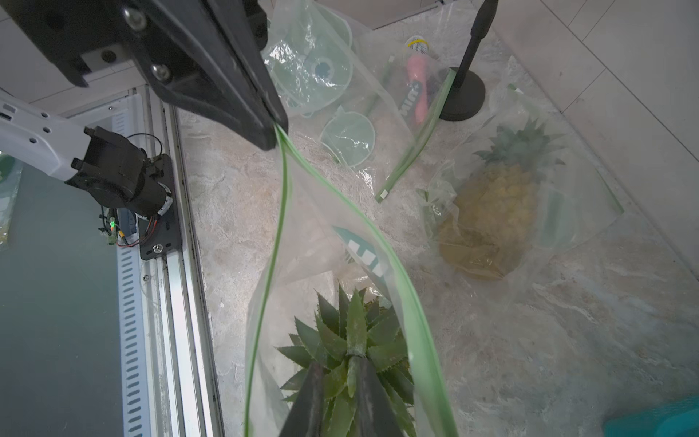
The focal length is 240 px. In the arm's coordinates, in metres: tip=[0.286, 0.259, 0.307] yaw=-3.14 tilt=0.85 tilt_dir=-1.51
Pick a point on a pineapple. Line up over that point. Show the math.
Pineapple: pixel (486, 229)
Going straight down, the gripper lands at: (350, 346)
Error right in the image: about 0.167 m
Error up in the image: about 0.127 m
Image right, in the arm's axes = (cos(yaw), sin(yaw)) = (cos(-3.14), sin(-3.14)) = (-1.000, -0.002)
Image up, in the arm's axes = (-sin(yaw), cos(yaw)) = (0.002, -1.000)
Move = error right * image right + error up * image up = 0.167 * (-1.000, -0.002) + 0.127 * (0.002, -1.000) = (-0.167, -0.127) m
Goal = tip + move = (0.286, 0.259) + (-0.167, -0.127) = (0.119, 0.132) m
Distance to move = sqrt((-0.167)^2 + (-0.127)^2) = 0.210 m
Lined up before moving (within 0.02 m)? 0.210 >= 0.02, so no
